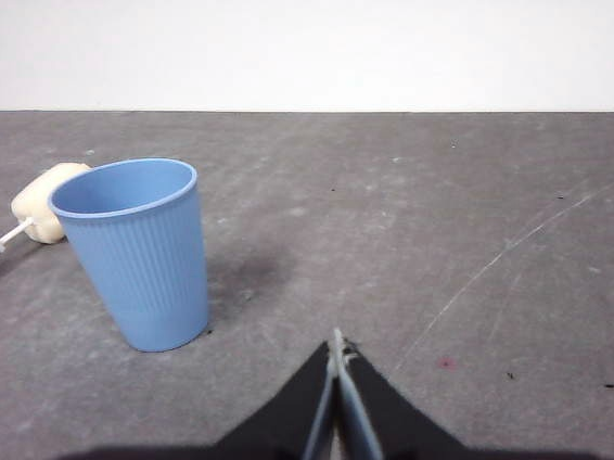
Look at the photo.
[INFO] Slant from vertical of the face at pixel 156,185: 2°
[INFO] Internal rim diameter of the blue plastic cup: 71 mm
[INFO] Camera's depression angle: 29°
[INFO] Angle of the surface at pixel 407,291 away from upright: 90°
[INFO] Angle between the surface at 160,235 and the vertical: 3°
